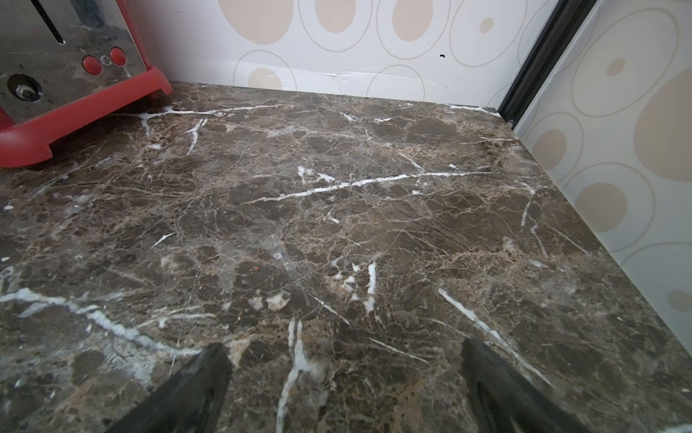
Operator: The spot at (461, 408) vs the spot at (306, 170): is the first one farther from the camera?
Robot: no
Operator: Which has the lower depth value, the spot at (393, 46) or the spot at (373, 163)?
Robot: spot at (373, 163)
Operator: If you measured from the camera, how much farther would the spot at (496, 151) be than the spot at (278, 222) (m)? Just the number.
Robot: 0.101
Operator: Kindly provide the distance between the spot at (306, 170) and the spot at (373, 163). Use m. Just the number.
Robot: 0.078
Operator: distance from the spot at (437, 169) to the spot at (496, 151) (m)? Just the number.
Robot: 0.102
